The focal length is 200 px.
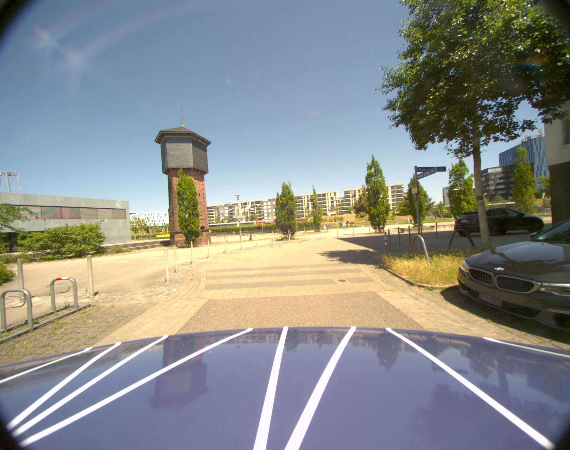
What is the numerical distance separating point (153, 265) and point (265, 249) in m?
6.35

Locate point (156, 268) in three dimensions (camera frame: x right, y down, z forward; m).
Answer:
(-5.59, 1.79, 8.61)

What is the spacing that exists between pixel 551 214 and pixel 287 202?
14.4m

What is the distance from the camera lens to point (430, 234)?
52.6 feet

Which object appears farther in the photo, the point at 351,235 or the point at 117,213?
the point at 117,213

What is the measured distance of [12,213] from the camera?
2143 centimetres

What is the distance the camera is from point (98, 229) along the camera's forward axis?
15.5 metres

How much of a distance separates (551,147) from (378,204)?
11.7m

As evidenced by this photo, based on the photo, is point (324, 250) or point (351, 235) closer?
point (324, 250)

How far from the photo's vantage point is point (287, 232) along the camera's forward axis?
18.6 meters

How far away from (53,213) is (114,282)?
39.1 m

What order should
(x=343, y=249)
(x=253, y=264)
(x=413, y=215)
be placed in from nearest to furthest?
(x=253, y=264)
(x=343, y=249)
(x=413, y=215)

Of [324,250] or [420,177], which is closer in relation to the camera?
[420,177]

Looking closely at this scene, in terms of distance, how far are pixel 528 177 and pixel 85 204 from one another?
6087 centimetres

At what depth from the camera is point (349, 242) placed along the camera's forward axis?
1471 cm

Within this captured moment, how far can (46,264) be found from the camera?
526 inches

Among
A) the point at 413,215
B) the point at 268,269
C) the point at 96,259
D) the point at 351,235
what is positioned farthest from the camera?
the point at 413,215

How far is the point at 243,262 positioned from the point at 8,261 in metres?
19.3

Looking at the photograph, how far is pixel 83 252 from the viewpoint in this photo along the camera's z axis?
15.4 metres

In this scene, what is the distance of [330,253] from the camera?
408 inches

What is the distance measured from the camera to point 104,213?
36.8 meters

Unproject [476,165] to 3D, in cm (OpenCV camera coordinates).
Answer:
(501, -161, 526)

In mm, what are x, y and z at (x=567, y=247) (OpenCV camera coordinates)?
(5234, 367, 3717)
